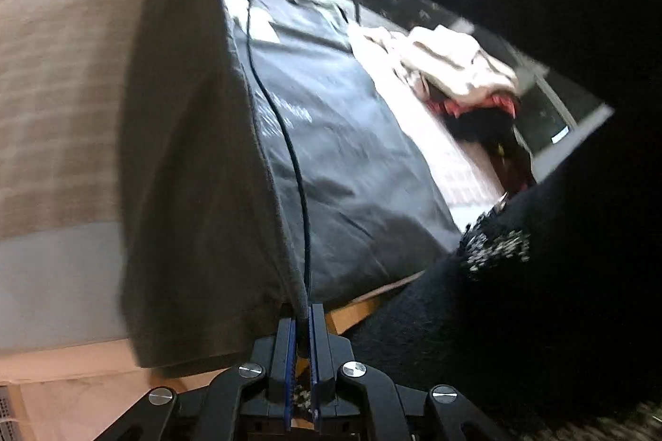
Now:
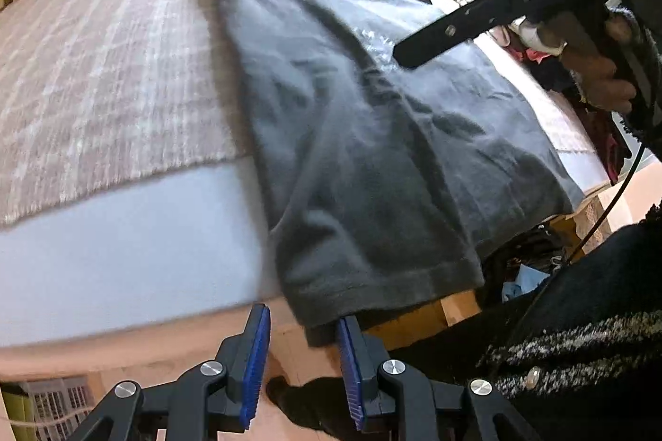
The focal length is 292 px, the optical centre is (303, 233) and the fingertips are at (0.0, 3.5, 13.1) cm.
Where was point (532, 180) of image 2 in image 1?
[401, 240]
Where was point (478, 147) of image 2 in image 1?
[341, 211]
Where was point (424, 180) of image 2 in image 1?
[262, 245]
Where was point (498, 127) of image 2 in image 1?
[374, 188]
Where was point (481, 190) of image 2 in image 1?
[335, 252]
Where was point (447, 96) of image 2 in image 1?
[325, 159]
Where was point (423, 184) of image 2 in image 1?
[260, 248]
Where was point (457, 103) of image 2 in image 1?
[333, 166]
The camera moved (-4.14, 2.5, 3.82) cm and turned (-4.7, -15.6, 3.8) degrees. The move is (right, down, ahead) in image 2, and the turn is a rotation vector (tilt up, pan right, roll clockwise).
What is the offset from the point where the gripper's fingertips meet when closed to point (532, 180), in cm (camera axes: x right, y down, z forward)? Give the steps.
Same point in image 1: (401, 240)
Lens distortion: too large to triangulate
Depth ≈ 19.9 cm
Right of the camera ≈ 20.6 cm
Down from the camera ≈ -4.8 cm
From the fingertips = (right, down, depth) - fingertips = (20.6, -4.8, 19.9) - (0.0, 3.5, 13.1) = (20.6, -8.3, 6.8) cm
Between the fingers? no
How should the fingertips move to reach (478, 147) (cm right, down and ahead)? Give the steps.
Same point in image 1: (341, 211)
Lens distortion: too large to triangulate
Depth ≈ 20.0 cm
Right of the camera ≈ 14.3 cm
Down from the camera ≈ -7.0 cm
From the fingertips = (right, down, depth) - fingertips = (14.3, -7.0, 20.0) - (0.0, 3.5, 13.1) = (14.3, -10.5, 6.9) cm
Between the fingers? no
